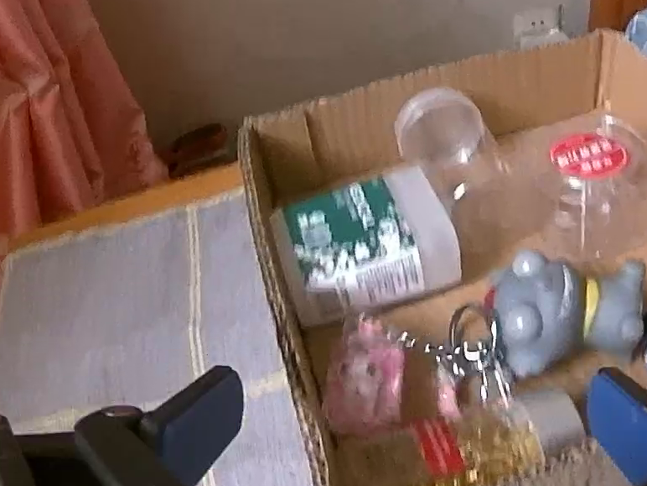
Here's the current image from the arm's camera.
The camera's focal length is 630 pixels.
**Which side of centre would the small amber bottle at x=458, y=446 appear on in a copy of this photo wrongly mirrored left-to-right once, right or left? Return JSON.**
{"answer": "left"}

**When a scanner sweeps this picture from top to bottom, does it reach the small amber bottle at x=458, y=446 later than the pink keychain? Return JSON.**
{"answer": "yes"}

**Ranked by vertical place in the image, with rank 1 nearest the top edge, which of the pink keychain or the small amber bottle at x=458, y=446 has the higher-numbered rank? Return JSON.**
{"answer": "the small amber bottle"}

